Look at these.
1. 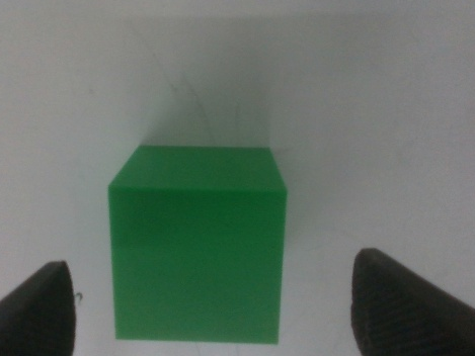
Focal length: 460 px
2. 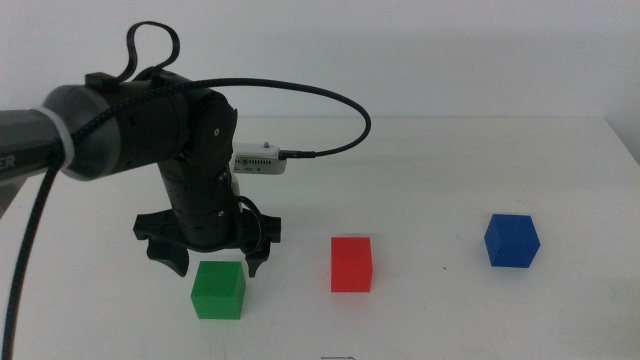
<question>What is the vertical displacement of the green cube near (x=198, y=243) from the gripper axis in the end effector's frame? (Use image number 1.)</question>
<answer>1.0 cm up</answer>
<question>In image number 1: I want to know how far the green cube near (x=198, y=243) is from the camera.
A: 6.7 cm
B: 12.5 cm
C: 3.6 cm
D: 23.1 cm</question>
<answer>B</answer>
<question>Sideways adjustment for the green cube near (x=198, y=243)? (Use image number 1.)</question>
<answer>0.5 cm to the left</answer>
